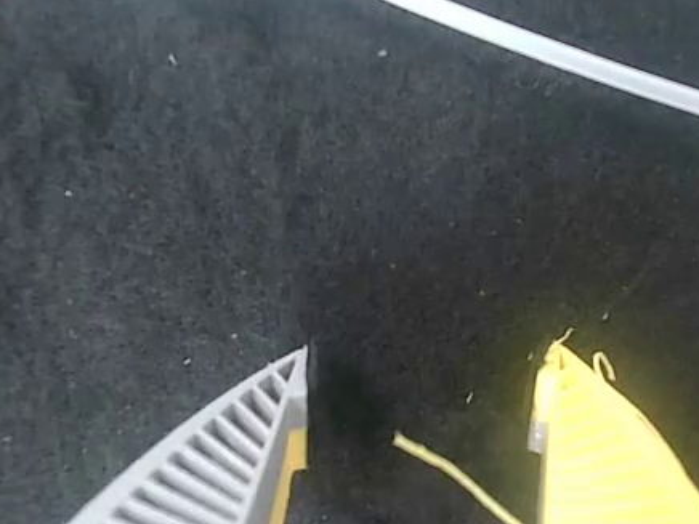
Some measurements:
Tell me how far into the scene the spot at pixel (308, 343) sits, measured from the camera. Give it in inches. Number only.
5.1
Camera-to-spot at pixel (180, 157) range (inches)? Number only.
5.0
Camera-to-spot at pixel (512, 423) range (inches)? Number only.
5.0
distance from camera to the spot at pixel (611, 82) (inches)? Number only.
4.8
